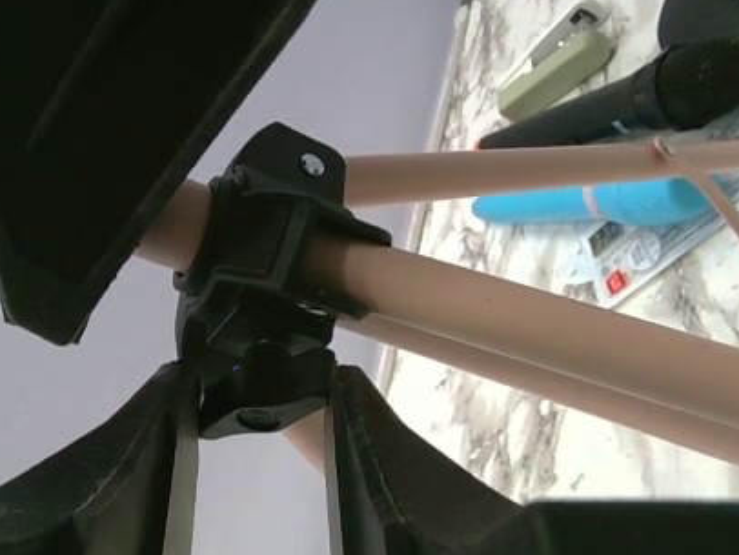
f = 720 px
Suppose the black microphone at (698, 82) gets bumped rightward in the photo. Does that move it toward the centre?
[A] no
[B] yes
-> [A]
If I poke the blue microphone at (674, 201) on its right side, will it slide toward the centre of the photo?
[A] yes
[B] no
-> [A]
